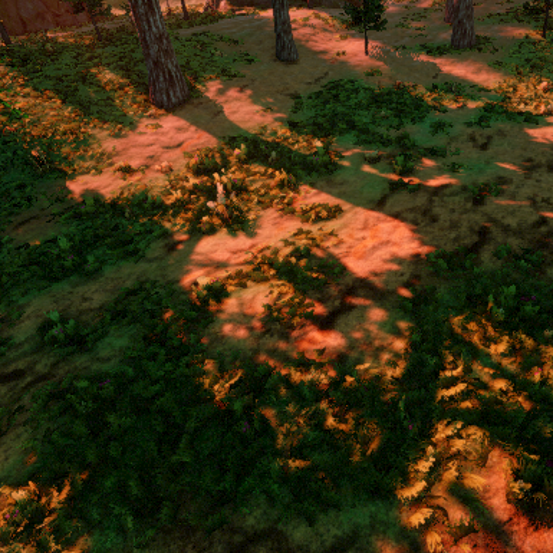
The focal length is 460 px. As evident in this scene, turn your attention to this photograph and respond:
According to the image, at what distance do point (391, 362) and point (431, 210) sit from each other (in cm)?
445

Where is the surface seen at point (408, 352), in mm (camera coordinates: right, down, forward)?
(1886, 1074, 6252)

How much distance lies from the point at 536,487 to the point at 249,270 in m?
5.95

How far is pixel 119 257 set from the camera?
10.7 m

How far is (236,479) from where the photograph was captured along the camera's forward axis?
538cm

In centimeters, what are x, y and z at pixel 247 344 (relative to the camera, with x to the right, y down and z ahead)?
(-39, 105, 727)

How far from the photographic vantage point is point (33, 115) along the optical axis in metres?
15.8

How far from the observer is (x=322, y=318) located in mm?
7365

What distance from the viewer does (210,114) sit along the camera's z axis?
51.1 ft

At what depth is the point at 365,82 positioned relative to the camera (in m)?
17.4

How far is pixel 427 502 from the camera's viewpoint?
4.52 m

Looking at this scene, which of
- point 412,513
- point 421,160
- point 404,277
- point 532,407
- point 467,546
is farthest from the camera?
point 421,160

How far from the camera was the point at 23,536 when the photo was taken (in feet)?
18.1

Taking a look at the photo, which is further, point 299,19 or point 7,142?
point 299,19

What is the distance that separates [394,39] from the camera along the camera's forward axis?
857 inches

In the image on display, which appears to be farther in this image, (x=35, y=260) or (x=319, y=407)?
(x=35, y=260)

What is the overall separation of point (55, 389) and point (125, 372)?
108 centimetres

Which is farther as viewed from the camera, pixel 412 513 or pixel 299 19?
pixel 299 19

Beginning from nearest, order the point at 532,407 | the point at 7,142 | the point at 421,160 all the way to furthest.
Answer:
the point at 532,407 → the point at 421,160 → the point at 7,142

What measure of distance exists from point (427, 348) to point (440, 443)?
1.42 m

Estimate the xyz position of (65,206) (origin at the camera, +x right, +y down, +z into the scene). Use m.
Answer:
(-5.20, -1.78, 12.63)

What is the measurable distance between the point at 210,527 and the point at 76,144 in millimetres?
12883

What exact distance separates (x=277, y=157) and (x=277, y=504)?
394 inches
